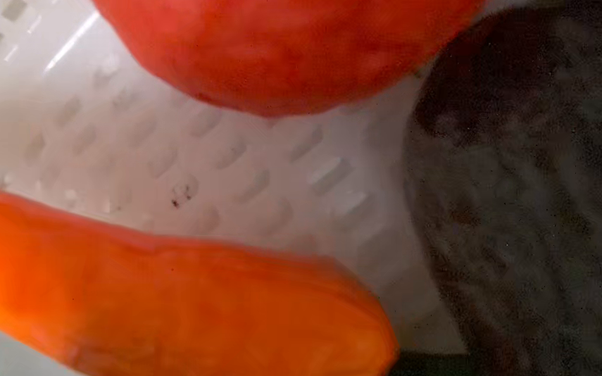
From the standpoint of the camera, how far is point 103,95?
0.397ft

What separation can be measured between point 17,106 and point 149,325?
0.09 meters

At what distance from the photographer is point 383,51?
0.07 m

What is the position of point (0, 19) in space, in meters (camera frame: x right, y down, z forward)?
(-0.075, -0.040, 0.108)

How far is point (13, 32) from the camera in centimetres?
11.3

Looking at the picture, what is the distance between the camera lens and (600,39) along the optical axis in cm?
7.3

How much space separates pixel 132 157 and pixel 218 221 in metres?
0.03

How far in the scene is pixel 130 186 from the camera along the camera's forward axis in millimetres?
121

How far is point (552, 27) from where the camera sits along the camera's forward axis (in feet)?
0.25

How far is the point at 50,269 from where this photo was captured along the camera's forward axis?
7.5 centimetres

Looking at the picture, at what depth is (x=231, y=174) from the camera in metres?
0.12

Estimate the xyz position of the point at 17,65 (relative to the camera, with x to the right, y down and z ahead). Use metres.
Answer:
(-0.079, -0.032, 0.120)

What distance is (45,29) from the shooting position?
0.385 feet

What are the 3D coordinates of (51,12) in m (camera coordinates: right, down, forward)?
(-0.066, -0.044, 0.116)
